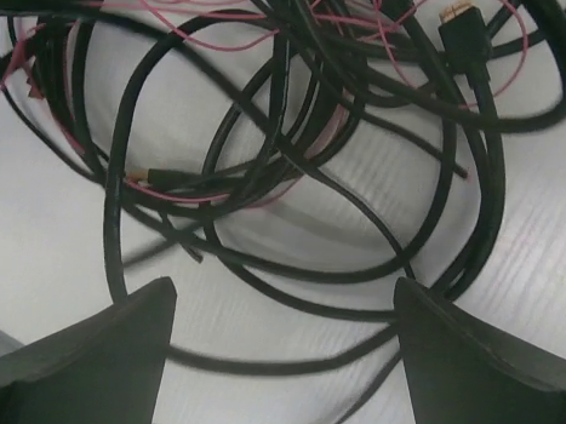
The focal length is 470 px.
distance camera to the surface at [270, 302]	230 millimeters.
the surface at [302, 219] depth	225 millimeters.
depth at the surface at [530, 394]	67 millimeters.
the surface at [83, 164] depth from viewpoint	254 millimeters.
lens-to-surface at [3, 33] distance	264 millimeters.
